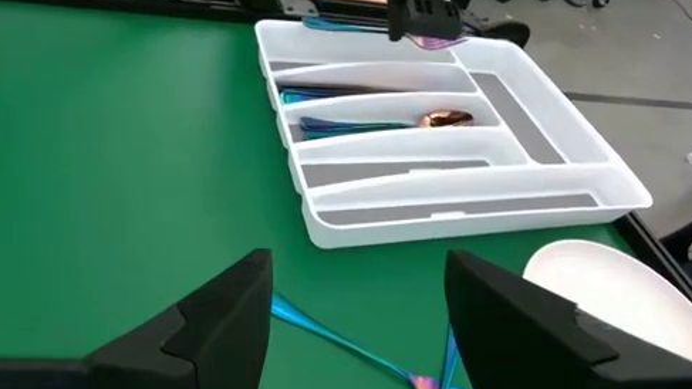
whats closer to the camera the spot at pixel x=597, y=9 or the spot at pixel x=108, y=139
The spot at pixel x=108, y=139 is nearer.

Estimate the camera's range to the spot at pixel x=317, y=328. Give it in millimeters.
I'd estimate 351 millimeters.

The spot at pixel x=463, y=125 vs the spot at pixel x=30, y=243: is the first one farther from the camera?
Yes

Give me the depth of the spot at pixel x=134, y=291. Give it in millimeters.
The camera is 328 millimeters from the spot at pixel x=134, y=291.

